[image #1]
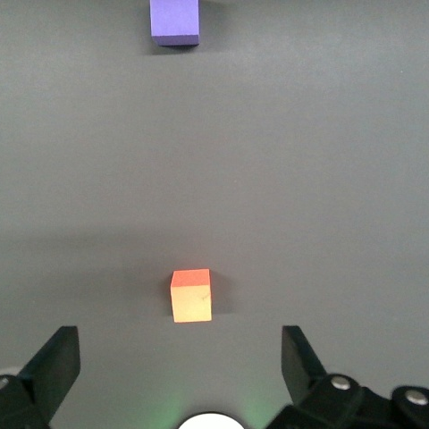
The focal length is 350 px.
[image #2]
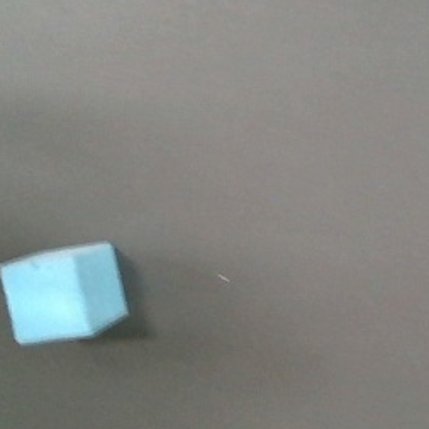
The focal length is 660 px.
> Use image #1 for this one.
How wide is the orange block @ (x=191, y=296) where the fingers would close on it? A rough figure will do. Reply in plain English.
Probably around 0.06 metres.
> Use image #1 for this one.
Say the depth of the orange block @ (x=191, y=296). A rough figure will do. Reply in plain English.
0.54 metres or so.
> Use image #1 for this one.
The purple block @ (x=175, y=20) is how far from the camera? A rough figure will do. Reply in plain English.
Roughly 0.44 metres.
